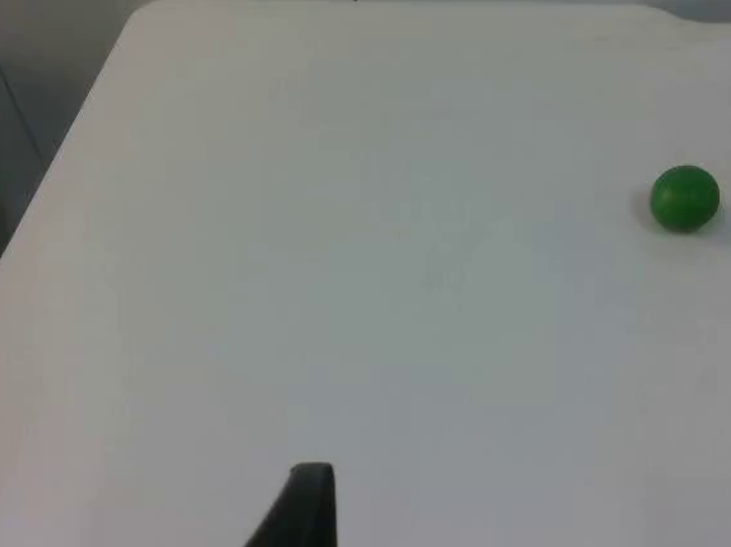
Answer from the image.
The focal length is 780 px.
Input: Give me the range from the camera to the surface at (x=496, y=415). Answer in centimetres. No need to be exact. Digits only.
Output: 45
Input: Give me the range from the camera to the surface at (x=320, y=74). Answer in centimetres. No need to be exact. Digits only.
Output: 68
Input: Give me the range from the camera to the surface at (x=504, y=35). Answer in centimetres. No need to be exact. Digits only.
Output: 71
Input: Give me the range from the camera to the surface at (x=128, y=103). Answer in centimetres. No need to be exact. Digits only.
Output: 65
